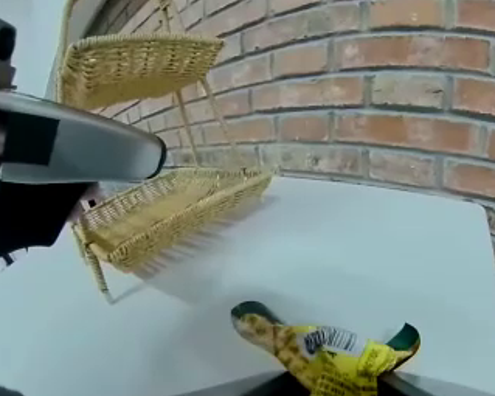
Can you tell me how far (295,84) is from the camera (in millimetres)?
424

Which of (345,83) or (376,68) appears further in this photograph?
(345,83)

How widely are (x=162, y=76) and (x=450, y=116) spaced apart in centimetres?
36.5

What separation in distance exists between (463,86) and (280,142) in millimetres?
338

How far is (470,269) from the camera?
0.457ft

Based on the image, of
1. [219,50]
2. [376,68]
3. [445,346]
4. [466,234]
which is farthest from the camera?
[376,68]

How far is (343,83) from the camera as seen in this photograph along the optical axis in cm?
35.9

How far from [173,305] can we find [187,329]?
0.128 feet

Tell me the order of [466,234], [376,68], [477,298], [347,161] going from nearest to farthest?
1. [477,298]
2. [466,234]
3. [376,68]
4. [347,161]

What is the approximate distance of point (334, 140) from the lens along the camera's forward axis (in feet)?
1.319

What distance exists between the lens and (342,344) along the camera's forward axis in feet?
0.264

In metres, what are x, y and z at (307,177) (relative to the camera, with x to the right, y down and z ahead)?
(0.117, -0.043, 0.469)

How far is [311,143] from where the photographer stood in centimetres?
43.8

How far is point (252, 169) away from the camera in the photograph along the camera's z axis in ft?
1.164

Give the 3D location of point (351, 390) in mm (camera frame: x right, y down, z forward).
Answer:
(37, 78, 69)

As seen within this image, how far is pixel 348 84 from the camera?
1.160 feet

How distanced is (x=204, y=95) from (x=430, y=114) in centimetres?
50.3

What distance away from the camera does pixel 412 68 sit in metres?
0.276

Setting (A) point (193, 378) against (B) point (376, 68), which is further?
(B) point (376, 68)

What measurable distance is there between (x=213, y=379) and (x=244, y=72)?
0.521m

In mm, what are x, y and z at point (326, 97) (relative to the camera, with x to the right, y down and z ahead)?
(122, -177, 388)

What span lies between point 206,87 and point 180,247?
0.207 meters

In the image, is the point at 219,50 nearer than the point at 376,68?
Yes
